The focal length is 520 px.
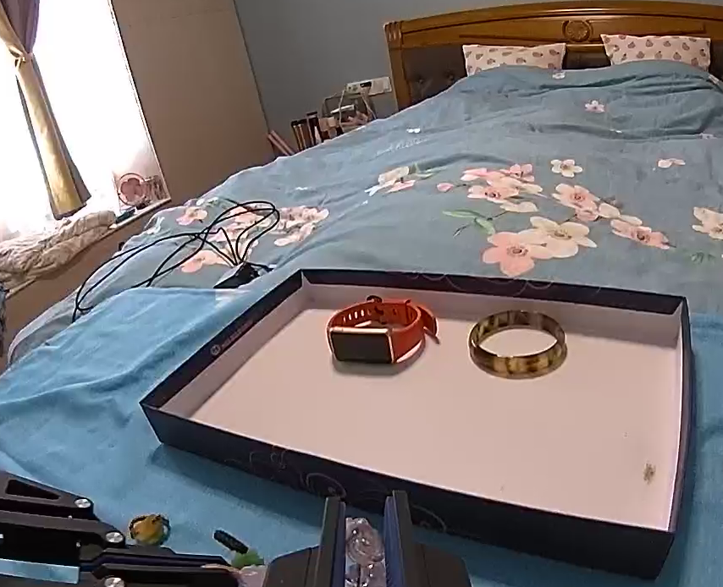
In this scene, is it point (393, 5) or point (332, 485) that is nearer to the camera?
point (332, 485)

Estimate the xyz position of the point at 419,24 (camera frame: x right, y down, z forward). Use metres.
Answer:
(0.264, -1.273, 2.200)

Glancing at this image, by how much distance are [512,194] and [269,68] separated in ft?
8.205

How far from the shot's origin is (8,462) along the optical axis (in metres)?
0.321

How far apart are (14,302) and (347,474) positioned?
216.7 cm

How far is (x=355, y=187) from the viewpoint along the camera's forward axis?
1068 mm

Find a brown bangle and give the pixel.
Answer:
[517,346]

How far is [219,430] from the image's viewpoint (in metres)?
0.257

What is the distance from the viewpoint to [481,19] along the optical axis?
2030 millimetres

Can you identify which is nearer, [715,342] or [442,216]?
[715,342]

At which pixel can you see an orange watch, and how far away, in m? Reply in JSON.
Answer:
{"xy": [380, 333], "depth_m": 0.322}

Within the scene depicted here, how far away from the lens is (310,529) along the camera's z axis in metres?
0.224

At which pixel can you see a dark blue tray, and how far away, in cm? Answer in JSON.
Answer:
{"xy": [444, 494], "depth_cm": 19.1}

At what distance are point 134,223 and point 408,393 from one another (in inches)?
93.31

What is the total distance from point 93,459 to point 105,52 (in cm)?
260.6

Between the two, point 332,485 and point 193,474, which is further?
point 193,474

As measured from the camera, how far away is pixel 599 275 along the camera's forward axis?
510 mm

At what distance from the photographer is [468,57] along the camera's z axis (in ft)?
6.727

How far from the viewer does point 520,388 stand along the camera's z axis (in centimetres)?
28.2

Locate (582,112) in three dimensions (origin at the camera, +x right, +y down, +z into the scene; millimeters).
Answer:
(651, -568, 1407)
